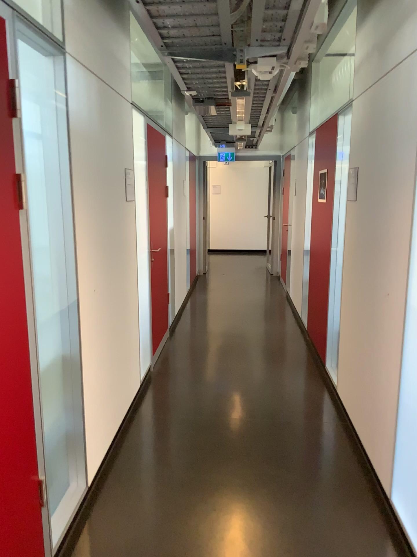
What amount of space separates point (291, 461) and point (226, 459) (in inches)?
15.1

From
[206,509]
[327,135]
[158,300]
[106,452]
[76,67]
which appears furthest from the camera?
[158,300]

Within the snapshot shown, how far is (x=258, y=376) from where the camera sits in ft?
13.0

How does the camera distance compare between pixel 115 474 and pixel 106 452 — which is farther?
pixel 106 452

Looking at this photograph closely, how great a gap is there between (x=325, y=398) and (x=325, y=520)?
1.36m

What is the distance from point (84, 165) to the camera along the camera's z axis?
7.34 ft

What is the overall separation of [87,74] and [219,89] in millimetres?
1497

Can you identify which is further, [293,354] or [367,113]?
[293,354]

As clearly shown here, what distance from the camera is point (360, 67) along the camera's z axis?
9.08 ft

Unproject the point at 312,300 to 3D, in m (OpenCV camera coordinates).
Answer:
(1.01, 0.27, 4.41)

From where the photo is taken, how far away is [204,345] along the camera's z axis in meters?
4.71

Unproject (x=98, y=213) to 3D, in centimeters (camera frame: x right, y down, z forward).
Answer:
(-61, -33, 254)

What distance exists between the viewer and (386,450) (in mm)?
2191

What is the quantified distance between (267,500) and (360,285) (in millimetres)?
1340

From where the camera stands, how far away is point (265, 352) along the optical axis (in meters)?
4.53

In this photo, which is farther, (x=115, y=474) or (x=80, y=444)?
(x=115, y=474)

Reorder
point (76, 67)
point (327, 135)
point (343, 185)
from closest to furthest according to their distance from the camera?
point (76, 67) < point (343, 185) < point (327, 135)

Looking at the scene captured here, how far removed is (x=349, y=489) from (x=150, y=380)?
186cm

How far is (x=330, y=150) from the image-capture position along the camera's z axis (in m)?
3.94

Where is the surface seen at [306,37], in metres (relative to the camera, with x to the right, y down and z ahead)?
(0.49, -1.16, 2.27)

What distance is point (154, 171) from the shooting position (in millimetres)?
4082

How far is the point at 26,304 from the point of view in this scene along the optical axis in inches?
62.6

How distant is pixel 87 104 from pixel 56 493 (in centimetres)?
178
